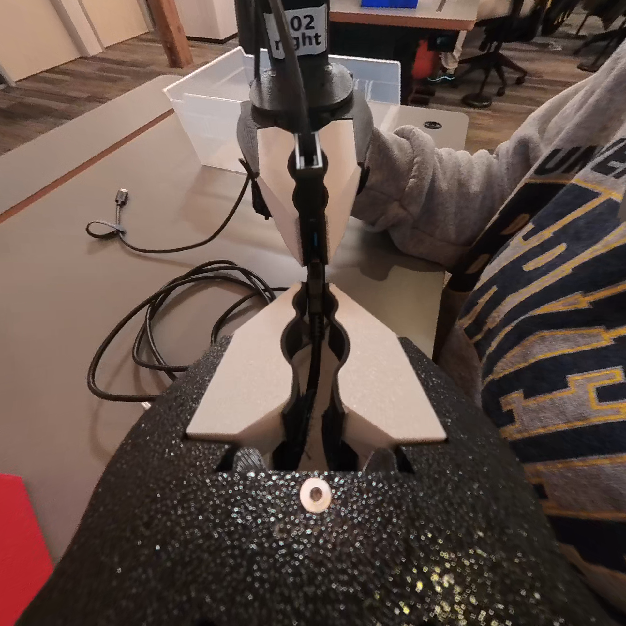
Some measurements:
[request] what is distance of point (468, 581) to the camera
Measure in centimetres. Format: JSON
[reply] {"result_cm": 4.0}
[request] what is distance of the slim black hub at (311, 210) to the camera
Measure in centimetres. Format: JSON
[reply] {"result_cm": 12.0}
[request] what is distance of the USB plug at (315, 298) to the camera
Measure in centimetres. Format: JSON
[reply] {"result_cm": 13.3}
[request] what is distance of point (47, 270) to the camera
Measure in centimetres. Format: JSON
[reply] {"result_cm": 31.3}
